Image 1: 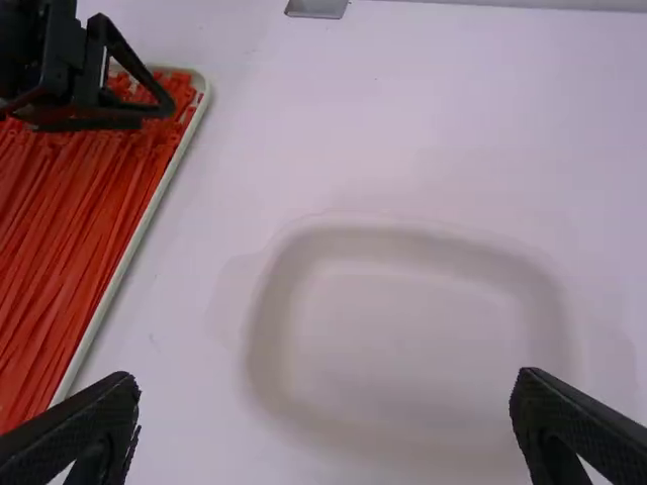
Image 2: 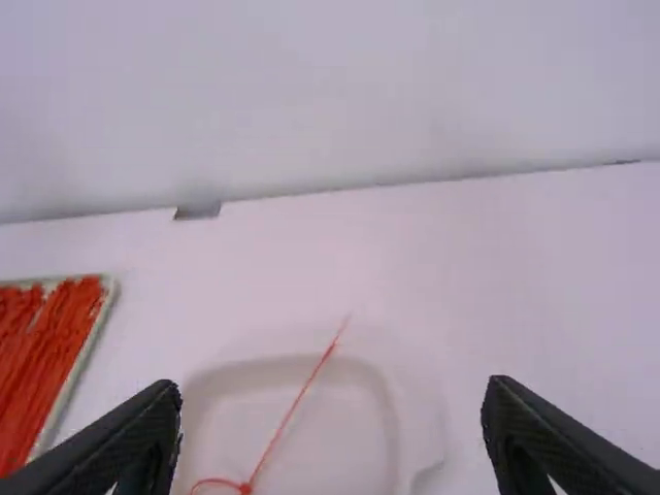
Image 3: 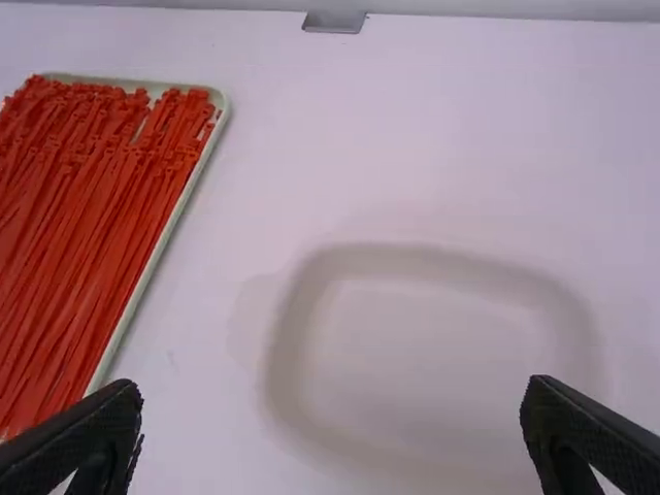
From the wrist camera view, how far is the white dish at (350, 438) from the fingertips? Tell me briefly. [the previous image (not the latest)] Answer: Looks like 25.6 centimeters.
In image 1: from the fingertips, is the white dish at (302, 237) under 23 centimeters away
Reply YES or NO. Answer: YES
